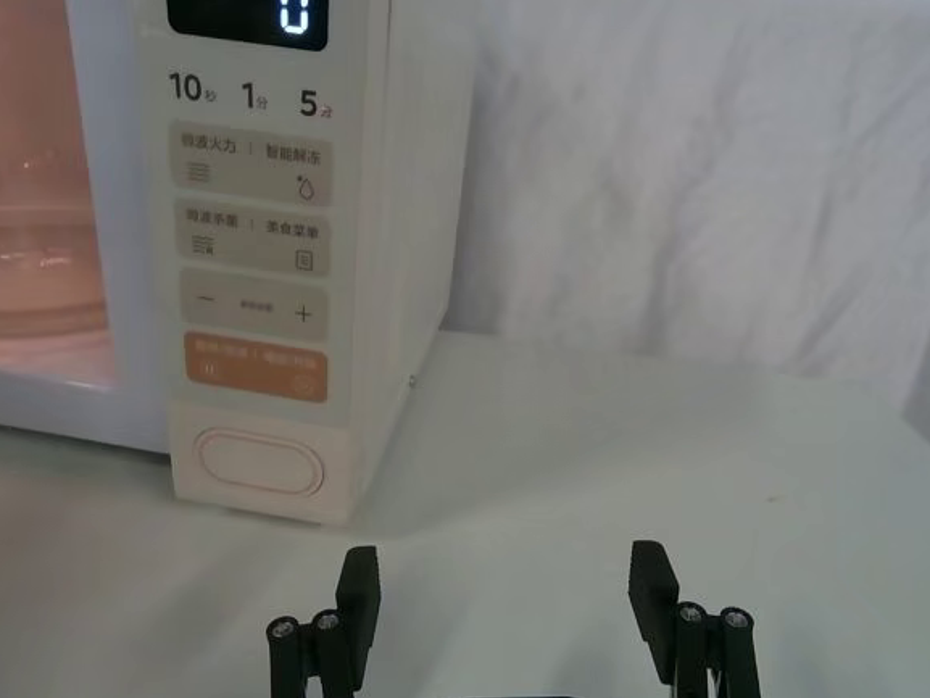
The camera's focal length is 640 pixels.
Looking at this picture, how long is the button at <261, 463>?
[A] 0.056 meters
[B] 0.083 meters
[A] 0.056 meters
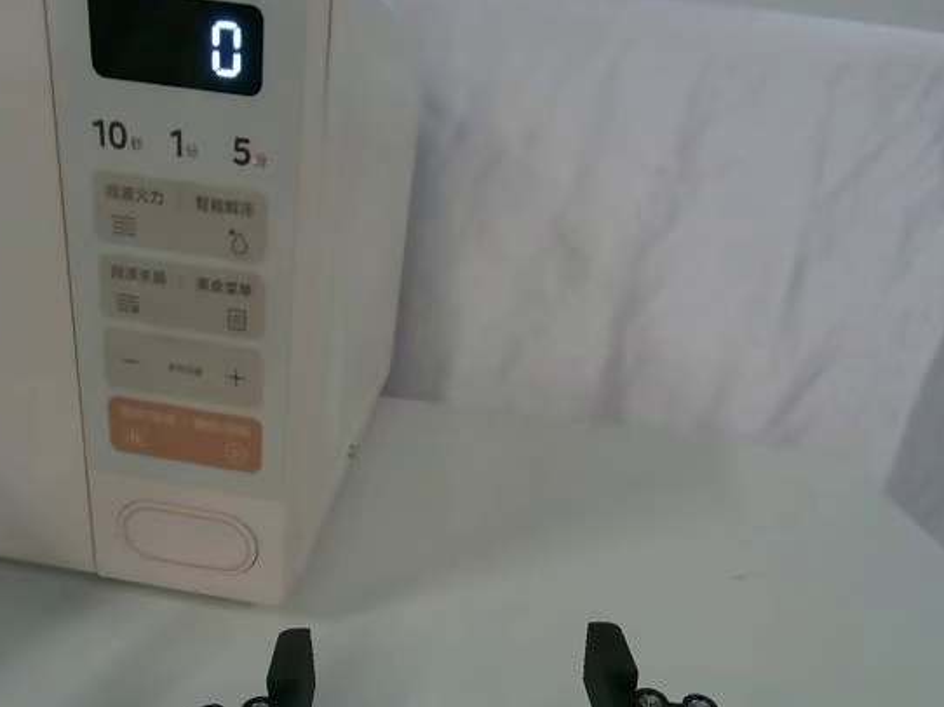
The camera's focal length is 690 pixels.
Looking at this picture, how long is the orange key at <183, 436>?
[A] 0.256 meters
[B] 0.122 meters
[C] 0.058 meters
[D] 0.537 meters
[C] 0.058 meters
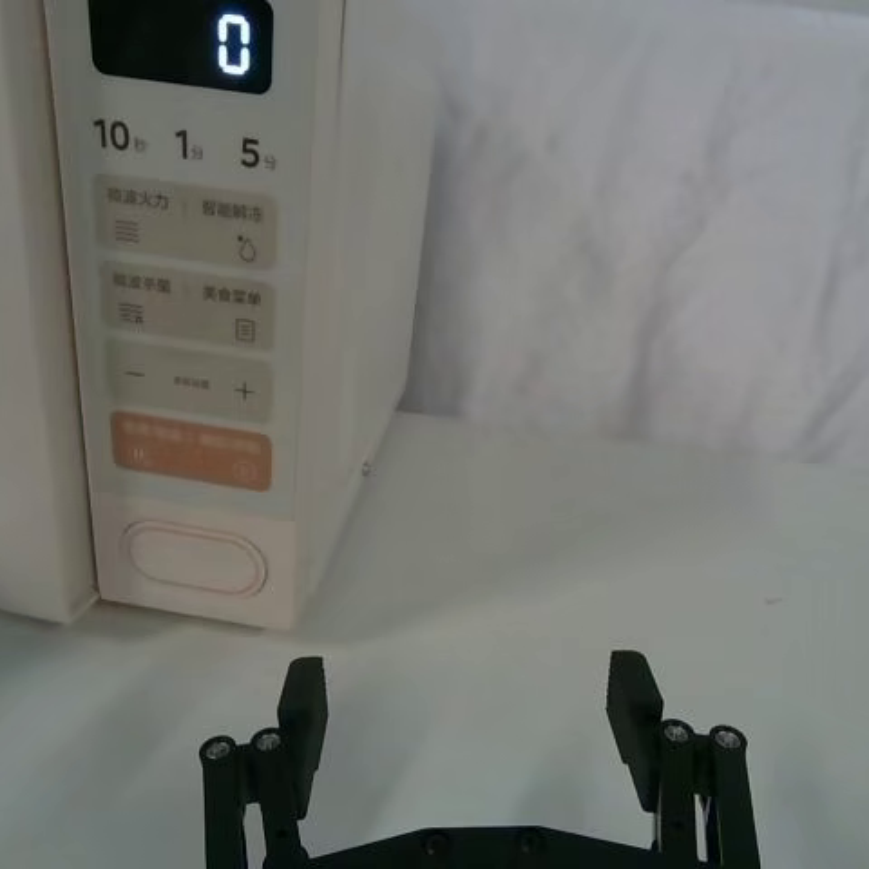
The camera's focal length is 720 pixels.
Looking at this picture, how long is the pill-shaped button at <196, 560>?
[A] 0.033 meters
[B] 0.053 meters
[B] 0.053 meters
